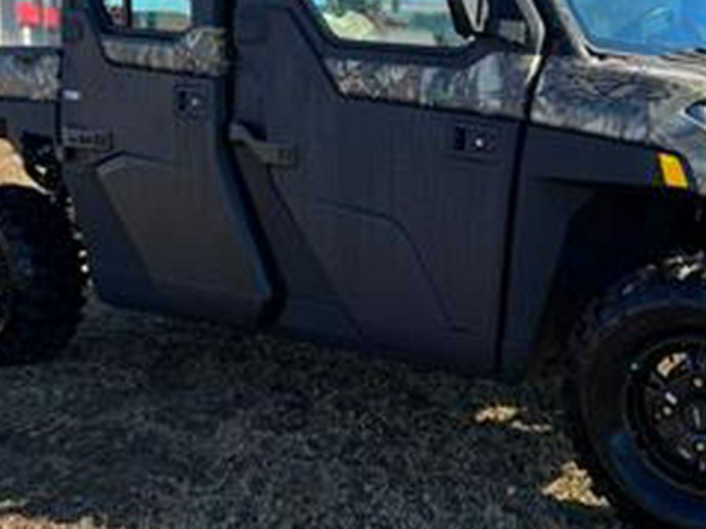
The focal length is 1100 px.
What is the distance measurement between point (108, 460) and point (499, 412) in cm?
167

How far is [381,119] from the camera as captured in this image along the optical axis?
3.92 m

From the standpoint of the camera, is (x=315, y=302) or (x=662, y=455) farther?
(x=315, y=302)

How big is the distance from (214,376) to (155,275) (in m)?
0.78

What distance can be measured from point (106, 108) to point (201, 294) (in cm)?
92

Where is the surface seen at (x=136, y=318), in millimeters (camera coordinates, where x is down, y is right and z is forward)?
(311, -1266, 6558)

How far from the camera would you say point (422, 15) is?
385 cm

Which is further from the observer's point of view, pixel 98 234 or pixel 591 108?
pixel 98 234

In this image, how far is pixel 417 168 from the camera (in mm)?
3877

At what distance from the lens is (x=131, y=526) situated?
12.8 ft

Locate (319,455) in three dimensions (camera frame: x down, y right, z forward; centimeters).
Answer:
(76, -13, 446)

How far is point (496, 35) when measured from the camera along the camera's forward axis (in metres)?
3.60

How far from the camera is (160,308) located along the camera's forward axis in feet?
16.3

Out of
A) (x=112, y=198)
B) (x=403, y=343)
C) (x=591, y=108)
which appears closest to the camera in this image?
(x=591, y=108)

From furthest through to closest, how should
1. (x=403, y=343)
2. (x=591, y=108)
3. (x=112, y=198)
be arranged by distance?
(x=112, y=198) → (x=403, y=343) → (x=591, y=108)

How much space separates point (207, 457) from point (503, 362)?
1.31 meters

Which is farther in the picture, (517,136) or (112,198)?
(112,198)

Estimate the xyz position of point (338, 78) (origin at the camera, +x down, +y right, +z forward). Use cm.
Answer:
(-68, -5, 401)

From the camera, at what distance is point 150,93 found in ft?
15.1

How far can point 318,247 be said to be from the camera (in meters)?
4.25

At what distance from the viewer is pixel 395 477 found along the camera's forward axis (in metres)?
4.24

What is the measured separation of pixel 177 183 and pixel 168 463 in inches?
44.5

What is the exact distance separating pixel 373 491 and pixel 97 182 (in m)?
1.91
